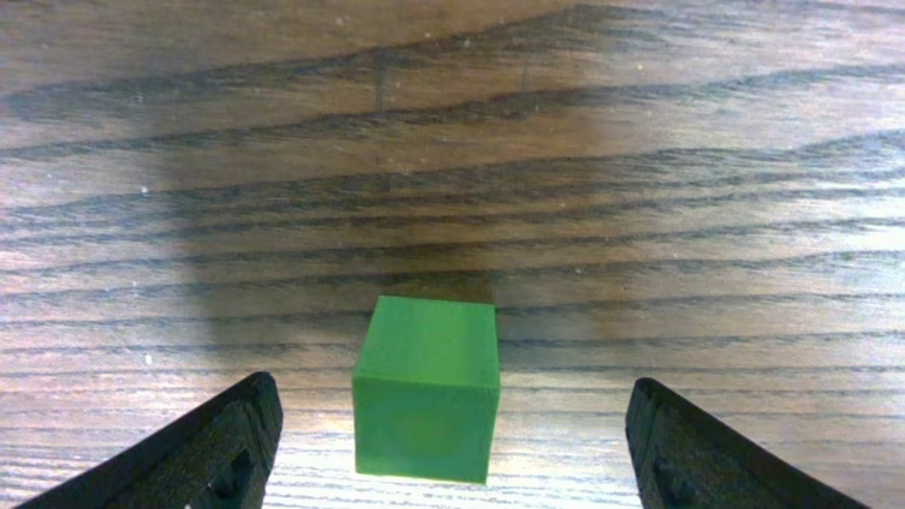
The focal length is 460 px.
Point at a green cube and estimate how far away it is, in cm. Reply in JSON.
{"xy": [426, 389], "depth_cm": 8.0}
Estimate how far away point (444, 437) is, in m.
0.084
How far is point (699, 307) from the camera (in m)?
0.101
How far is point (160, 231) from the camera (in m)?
0.098
